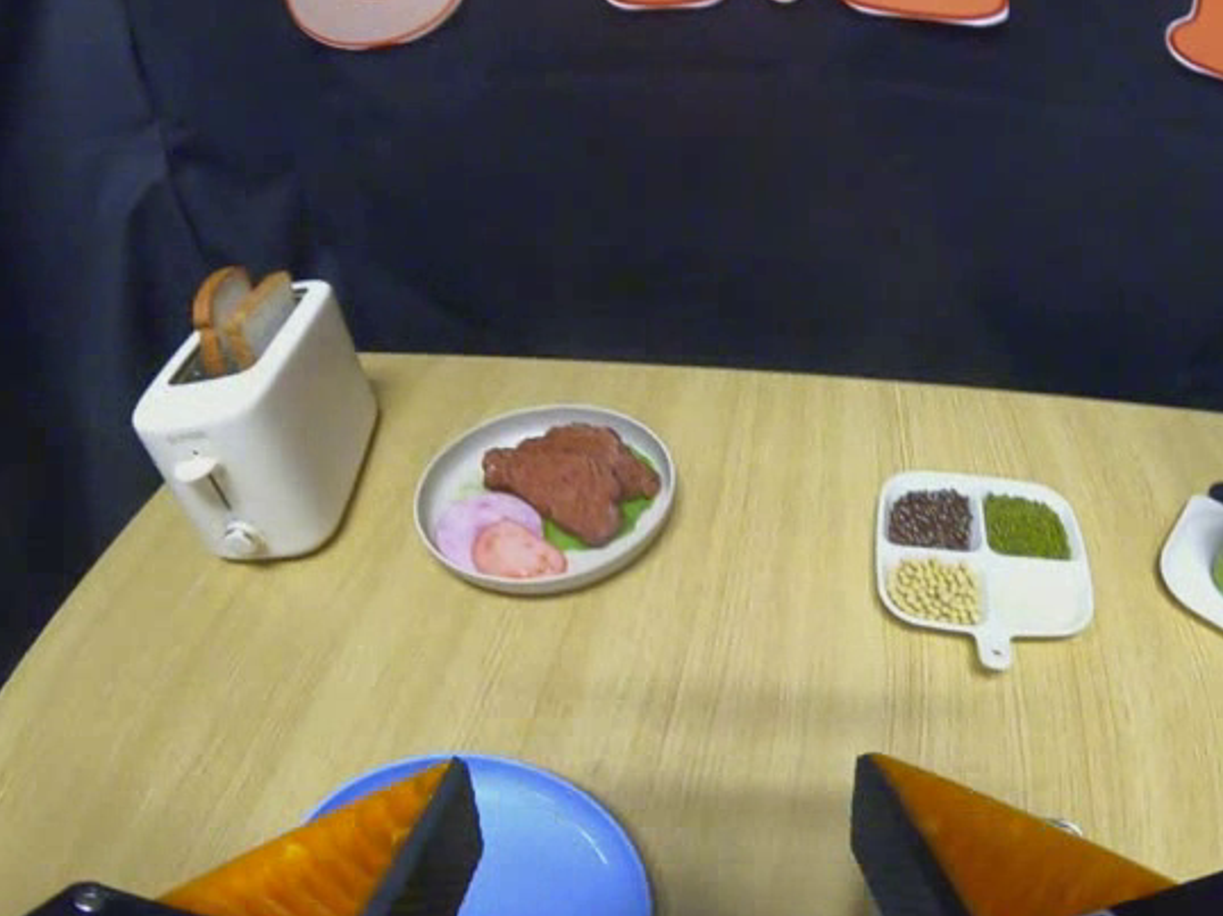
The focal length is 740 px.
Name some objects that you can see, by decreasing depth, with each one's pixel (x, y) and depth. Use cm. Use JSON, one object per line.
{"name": "brown meat", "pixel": [573, 489], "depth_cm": 53.8}
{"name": "bread slice", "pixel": [255, 323], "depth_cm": 48.3}
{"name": "white toaster", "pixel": [264, 460], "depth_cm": 46.4}
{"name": "white divided dish", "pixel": [1021, 598], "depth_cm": 43.6}

